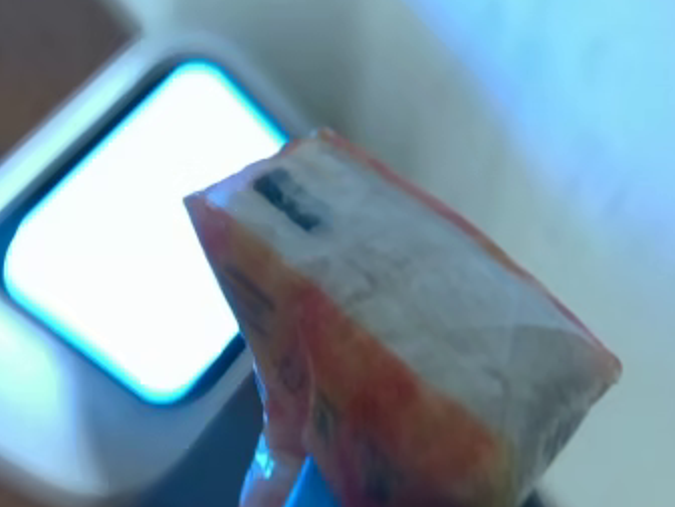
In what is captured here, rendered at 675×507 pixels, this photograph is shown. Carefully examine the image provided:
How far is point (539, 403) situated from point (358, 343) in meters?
0.021

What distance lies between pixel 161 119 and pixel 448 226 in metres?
0.120

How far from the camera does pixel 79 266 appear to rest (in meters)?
0.176

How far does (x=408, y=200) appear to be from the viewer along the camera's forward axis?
9.3 centimetres

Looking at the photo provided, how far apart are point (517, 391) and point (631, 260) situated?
0.179 meters

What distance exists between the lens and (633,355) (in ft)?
0.848

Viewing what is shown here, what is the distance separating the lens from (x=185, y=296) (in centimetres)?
18.9

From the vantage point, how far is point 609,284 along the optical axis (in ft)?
0.785

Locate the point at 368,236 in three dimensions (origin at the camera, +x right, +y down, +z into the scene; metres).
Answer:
(0.004, -0.002, 0.086)

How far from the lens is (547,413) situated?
69 millimetres

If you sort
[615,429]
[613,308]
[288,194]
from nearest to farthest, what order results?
[288,194], [613,308], [615,429]

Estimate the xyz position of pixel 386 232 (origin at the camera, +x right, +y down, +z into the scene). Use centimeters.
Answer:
(0.7, -0.3, 8.7)

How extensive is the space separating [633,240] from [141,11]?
0.680 feet

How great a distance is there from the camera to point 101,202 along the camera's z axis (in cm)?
17.8

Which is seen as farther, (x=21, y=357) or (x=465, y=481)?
(x=21, y=357)

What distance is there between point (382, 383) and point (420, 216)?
27 millimetres

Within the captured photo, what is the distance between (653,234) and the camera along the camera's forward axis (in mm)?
214

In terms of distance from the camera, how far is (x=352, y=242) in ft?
0.278

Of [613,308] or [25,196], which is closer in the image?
[25,196]

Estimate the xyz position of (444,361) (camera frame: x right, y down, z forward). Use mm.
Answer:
(12, 12, 72)

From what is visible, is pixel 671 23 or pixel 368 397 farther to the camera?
pixel 671 23

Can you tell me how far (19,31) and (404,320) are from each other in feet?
0.777

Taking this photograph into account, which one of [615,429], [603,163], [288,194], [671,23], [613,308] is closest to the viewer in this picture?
[288,194]
